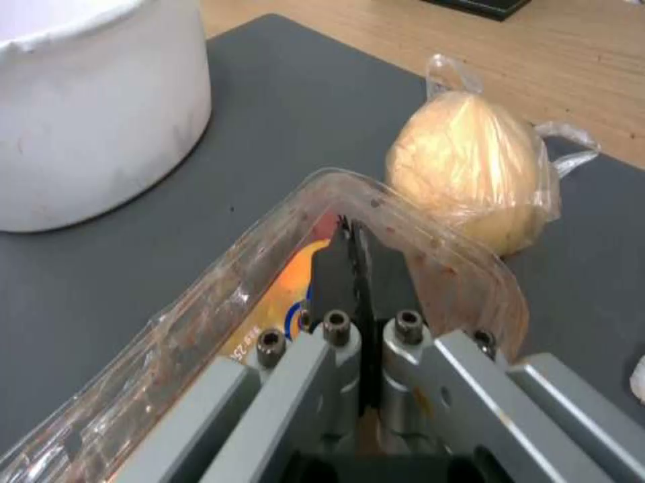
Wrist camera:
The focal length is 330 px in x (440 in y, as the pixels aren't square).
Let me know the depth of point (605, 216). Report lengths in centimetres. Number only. 19
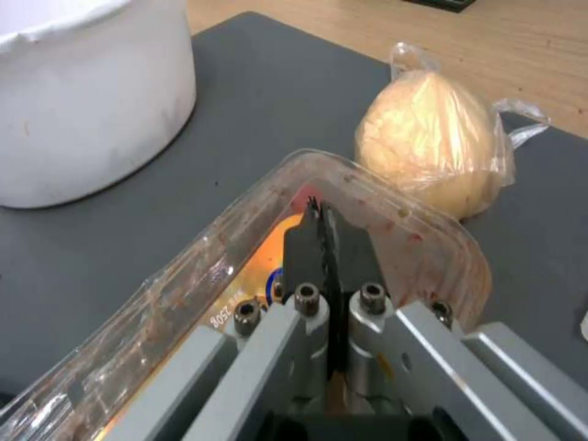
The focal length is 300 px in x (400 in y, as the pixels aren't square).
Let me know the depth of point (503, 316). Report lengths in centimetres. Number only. 14
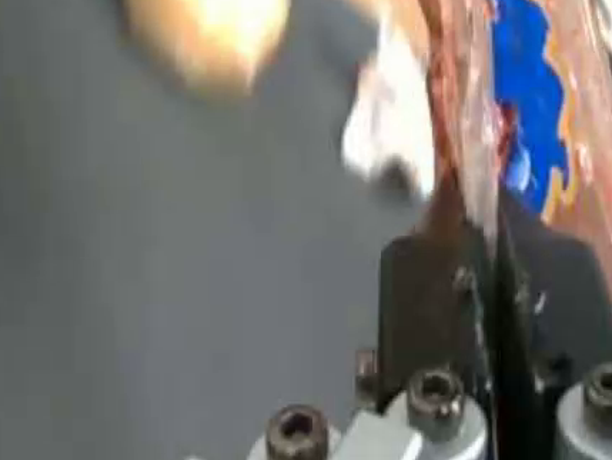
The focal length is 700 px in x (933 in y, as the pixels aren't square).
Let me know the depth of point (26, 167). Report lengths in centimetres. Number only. 25
